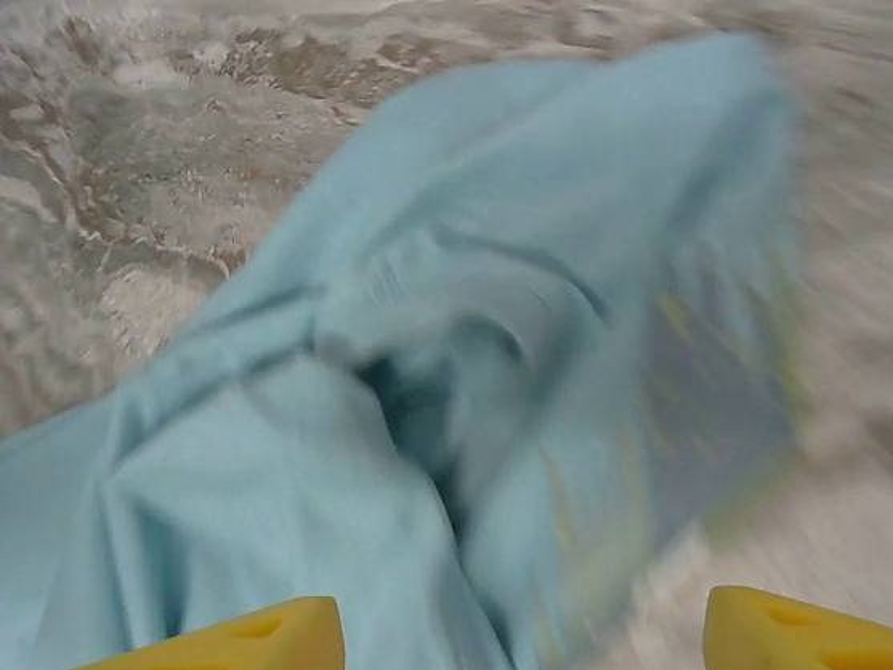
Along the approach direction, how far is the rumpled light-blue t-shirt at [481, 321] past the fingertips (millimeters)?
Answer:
Looks like 105 mm.
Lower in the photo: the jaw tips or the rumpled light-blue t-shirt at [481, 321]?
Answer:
The jaw tips are lower in the photo.
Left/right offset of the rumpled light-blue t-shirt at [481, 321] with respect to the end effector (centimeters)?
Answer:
Close to 1.0 cm to the left.
